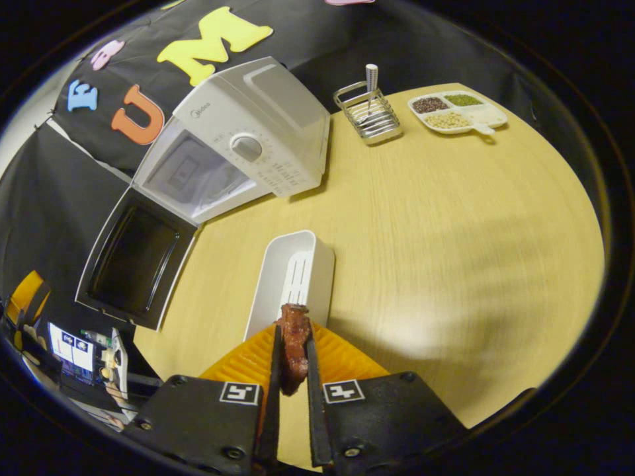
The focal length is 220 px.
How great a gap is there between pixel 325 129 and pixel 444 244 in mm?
318

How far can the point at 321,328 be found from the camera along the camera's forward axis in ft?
0.423

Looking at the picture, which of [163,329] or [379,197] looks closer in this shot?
[379,197]

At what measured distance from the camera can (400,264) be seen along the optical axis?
0.192m

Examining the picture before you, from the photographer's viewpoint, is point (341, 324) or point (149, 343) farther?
point (149, 343)

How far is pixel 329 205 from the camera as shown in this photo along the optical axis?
29.3 cm

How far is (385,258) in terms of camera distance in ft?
0.669

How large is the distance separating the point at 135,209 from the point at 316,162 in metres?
0.436

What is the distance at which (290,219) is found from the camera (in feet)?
1.071

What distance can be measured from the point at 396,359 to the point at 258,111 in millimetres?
325

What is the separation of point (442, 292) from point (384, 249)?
79 mm

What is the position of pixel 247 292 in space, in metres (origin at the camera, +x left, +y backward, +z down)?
(0.102, -0.288, 0.091)

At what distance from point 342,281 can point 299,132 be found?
238mm

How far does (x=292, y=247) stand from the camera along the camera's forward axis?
255 millimetres

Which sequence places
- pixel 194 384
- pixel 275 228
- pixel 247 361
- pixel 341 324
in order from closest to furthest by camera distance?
pixel 194 384
pixel 247 361
pixel 341 324
pixel 275 228

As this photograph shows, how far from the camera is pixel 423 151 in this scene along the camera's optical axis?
0.797ft

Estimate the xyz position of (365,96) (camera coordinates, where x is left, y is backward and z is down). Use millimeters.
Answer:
(-81, -241, -235)

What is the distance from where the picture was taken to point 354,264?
22.1 centimetres

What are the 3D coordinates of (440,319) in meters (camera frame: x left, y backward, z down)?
(-0.105, -0.143, 0.075)

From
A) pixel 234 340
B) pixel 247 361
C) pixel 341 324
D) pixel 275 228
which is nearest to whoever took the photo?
pixel 247 361

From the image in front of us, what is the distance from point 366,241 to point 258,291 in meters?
0.133

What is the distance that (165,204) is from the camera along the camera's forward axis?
1.408 feet

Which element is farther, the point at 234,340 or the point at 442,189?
the point at 234,340
